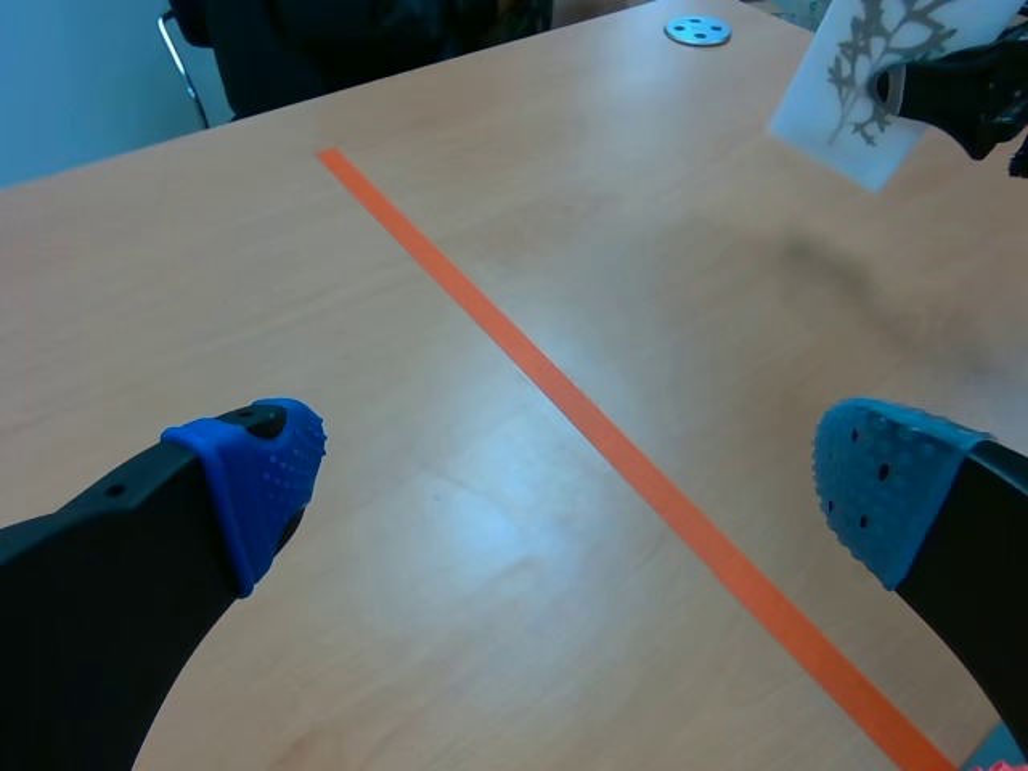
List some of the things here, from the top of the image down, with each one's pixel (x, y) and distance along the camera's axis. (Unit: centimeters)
blue disc with holes: [693, 29], 73.3 cm
black chair: [269, 53], 79.9 cm
orange tape strip: [872, 712], 27.6 cm

